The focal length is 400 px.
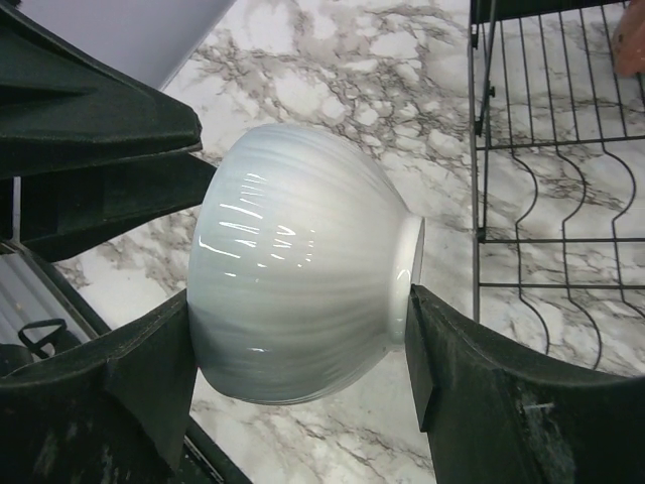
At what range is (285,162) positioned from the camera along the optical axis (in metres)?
0.130

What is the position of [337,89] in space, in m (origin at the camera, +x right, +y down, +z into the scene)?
(0.013, -0.182, 0.460)

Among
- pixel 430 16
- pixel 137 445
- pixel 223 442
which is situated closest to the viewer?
pixel 137 445

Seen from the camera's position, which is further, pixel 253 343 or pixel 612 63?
pixel 612 63

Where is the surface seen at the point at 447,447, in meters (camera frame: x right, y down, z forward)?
(0.031, 0.051, 0.100)

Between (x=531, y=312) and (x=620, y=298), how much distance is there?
6.7 cm

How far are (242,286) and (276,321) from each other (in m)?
0.015

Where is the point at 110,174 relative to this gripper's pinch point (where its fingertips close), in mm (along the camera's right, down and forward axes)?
(-79, -47, 5)

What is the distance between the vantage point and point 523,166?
0.368 metres

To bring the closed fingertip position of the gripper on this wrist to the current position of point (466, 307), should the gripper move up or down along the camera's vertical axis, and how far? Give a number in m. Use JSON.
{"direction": "down", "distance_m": 0.035}

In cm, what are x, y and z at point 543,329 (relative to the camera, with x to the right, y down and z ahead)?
(17.9, 6.9, 32.1)

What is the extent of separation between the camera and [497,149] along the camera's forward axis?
1.249ft

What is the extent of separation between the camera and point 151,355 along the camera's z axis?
9.5 centimetres

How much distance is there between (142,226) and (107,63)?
23.7cm

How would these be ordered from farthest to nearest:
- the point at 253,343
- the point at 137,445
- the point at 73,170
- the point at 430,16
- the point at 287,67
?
the point at 287,67, the point at 430,16, the point at 73,170, the point at 253,343, the point at 137,445

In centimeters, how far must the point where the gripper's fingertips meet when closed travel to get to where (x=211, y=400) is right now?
29.0

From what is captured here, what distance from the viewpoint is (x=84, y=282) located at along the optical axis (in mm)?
480

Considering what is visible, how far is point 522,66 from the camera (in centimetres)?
40.1

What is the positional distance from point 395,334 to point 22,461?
0.346ft

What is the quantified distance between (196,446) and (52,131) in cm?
34.7

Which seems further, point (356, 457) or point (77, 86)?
point (356, 457)

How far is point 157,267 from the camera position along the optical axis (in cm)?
45.4

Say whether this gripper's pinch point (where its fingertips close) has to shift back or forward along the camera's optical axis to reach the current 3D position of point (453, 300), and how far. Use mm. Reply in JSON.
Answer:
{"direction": "forward", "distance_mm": 199}

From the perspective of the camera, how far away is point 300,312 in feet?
0.393

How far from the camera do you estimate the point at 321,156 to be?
135 mm

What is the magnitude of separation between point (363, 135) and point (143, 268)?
0.294 metres

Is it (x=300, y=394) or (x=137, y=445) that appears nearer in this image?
(x=137, y=445)
